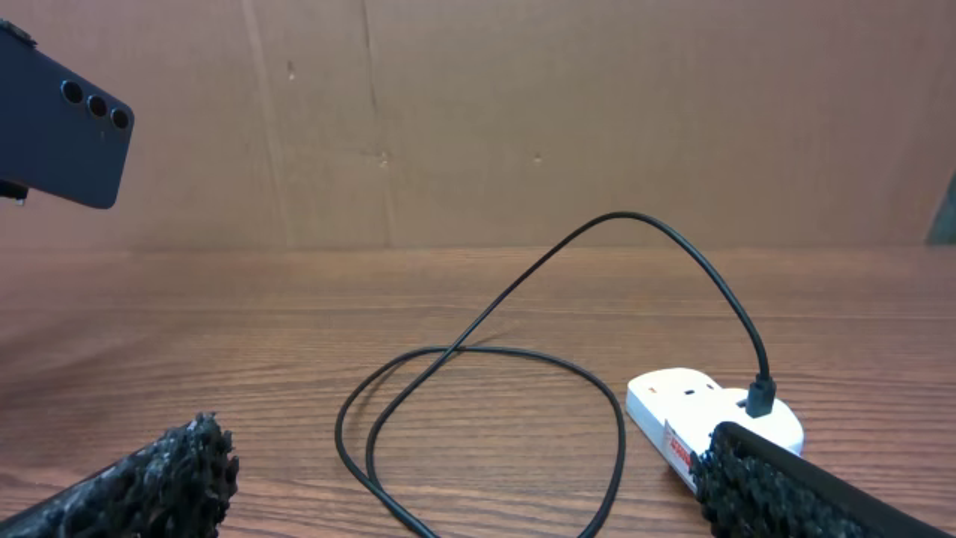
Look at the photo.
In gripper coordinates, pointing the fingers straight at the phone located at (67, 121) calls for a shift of 0.25 meters to the left and 0.03 meters up.
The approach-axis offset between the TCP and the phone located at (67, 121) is 0.23 meters.
